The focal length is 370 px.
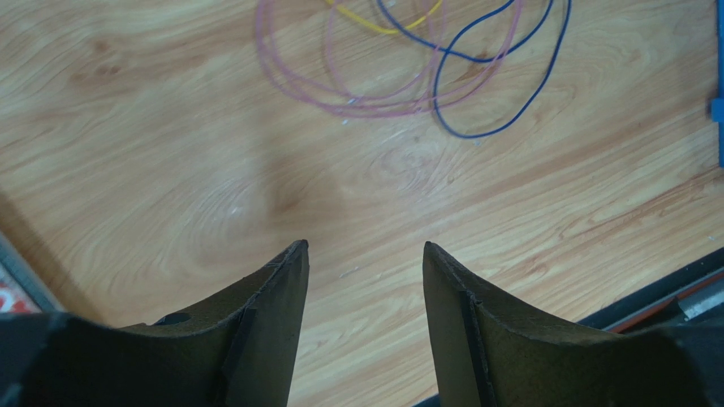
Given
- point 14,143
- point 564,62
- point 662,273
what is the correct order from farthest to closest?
point 662,273, point 564,62, point 14,143

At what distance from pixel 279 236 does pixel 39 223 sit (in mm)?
121

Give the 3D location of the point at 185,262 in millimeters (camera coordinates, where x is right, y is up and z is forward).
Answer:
(-102, -31, 206)

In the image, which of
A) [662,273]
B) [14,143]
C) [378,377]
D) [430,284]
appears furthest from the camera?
[662,273]

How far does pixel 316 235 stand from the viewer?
21.8cm

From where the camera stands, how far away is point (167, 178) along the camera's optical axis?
0.19 metres

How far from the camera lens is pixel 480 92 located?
218 mm

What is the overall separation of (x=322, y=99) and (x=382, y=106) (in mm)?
34

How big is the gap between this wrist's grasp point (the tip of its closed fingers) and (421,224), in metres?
0.09

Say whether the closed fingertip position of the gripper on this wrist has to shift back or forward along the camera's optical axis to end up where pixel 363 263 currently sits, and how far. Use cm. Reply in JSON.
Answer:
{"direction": "forward", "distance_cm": 7.9}

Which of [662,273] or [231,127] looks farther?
[662,273]

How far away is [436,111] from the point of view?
0.21 m

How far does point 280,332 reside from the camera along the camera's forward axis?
9.7 centimetres

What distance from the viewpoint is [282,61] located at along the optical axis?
19.2cm

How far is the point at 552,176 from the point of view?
0.793ft

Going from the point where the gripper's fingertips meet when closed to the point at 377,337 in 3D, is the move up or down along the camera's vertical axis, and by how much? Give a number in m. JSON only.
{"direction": "down", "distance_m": 0.068}

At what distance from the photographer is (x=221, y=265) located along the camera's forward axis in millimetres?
211

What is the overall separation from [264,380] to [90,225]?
16.6 cm

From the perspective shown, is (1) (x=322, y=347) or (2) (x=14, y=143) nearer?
(2) (x=14, y=143)

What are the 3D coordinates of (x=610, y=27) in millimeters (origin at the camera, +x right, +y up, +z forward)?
(151, 111, 225)

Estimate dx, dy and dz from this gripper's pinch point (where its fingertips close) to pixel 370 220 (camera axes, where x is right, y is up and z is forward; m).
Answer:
(0.003, 0.011, 0.073)

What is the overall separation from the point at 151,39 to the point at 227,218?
96 millimetres

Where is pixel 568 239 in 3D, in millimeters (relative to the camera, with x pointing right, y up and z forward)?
(142, -23, 256)

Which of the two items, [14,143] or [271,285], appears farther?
[14,143]

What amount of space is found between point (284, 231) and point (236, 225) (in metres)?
0.03

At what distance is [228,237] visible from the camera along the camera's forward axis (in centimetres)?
20.8

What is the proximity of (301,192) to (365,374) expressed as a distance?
0.13 m
